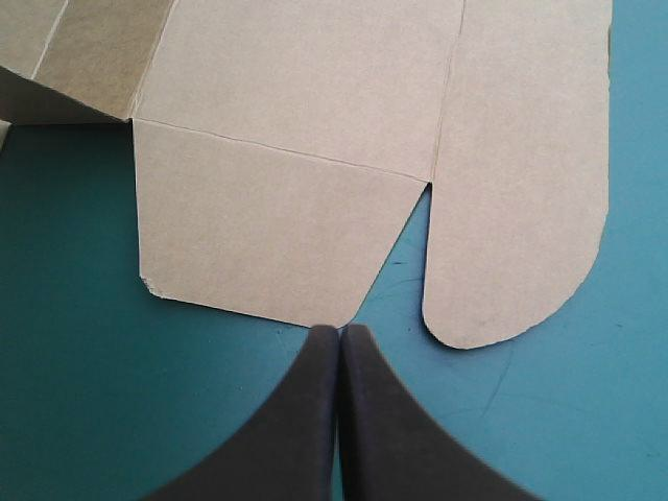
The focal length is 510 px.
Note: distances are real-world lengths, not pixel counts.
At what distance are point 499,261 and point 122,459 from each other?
0.23m

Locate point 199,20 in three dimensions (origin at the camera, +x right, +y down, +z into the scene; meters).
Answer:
(-0.082, -0.127, 0.321)

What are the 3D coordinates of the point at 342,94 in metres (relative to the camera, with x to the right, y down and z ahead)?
(0.006, -0.080, 0.315)

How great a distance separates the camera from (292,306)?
284 millimetres

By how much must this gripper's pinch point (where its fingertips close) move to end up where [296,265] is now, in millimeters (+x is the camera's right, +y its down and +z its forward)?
(-22, -10, 167)

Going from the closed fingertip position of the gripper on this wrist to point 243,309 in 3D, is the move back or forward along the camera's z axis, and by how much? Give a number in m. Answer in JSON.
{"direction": "forward", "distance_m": 0.162}

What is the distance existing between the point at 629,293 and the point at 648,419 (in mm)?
64

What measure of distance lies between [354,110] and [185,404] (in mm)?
192

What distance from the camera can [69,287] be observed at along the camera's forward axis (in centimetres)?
29.4

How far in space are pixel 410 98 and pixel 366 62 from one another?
3.6 centimetres

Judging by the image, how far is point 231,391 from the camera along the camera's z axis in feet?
0.90

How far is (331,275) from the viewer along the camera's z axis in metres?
0.29

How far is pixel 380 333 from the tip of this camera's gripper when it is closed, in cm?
16.2

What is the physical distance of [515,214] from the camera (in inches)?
11.65

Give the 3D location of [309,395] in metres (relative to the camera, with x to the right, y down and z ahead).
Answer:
(-0.004, 0.028, 0.087)

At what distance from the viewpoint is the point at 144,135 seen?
30.6 centimetres

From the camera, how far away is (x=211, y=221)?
0.970 ft

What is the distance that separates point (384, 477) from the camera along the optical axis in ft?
0.21

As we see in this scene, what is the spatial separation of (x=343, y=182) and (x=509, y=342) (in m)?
0.13

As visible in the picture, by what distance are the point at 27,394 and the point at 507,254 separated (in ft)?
0.89

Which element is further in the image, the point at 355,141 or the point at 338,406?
the point at 355,141

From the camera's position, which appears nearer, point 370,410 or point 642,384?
point 370,410

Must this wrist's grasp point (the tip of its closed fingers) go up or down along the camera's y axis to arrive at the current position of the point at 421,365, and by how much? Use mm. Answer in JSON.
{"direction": "down", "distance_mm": 42}

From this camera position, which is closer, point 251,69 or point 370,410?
point 370,410

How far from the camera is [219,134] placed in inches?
12.07
